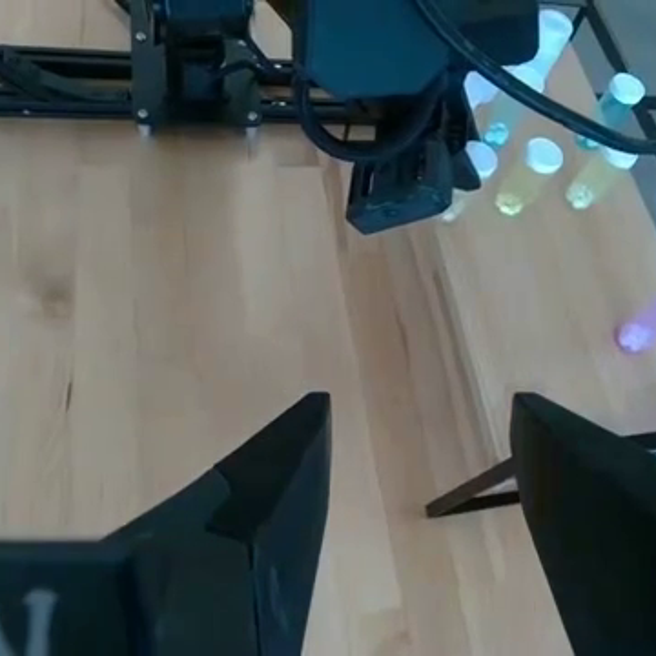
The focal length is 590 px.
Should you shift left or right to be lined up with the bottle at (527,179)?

Right.

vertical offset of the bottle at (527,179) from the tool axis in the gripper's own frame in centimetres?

Up by 0.6 centimeters.

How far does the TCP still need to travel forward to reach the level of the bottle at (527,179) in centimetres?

Roughly 33.2 centimeters.

